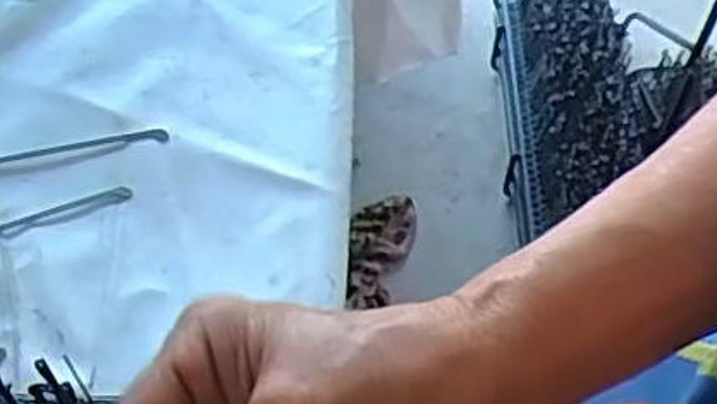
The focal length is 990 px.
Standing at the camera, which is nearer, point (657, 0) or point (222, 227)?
point (222, 227)

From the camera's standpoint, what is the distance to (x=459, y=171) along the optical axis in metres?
1.254

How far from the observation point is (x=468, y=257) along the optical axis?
115.8cm

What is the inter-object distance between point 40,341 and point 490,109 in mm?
947

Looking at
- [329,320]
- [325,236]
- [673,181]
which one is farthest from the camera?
[325,236]

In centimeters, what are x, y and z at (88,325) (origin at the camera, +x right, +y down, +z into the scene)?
(-13.3, 6.1, 48.2)

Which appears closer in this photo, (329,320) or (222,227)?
(329,320)

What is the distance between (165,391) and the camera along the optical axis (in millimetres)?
272

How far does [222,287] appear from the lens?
501 millimetres

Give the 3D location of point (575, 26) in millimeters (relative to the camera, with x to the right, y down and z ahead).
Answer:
(269, -218, 1240)

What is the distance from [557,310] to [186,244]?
10.69 inches

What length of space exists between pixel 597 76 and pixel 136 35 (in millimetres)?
717

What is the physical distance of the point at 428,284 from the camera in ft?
3.694

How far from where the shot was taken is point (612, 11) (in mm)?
1287

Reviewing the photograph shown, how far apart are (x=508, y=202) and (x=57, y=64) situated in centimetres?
73.9

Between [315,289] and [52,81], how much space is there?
0.214 metres

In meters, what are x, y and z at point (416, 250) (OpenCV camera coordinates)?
(0.069, 0.057, 1.165)

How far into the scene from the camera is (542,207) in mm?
1102

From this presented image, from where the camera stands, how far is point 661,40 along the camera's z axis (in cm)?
124.0

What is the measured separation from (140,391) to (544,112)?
947 mm

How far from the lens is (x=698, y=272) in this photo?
0.300m

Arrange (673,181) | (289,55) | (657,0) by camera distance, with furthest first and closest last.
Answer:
1. (657,0)
2. (289,55)
3. (673,181)

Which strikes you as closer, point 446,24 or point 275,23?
point 275,23
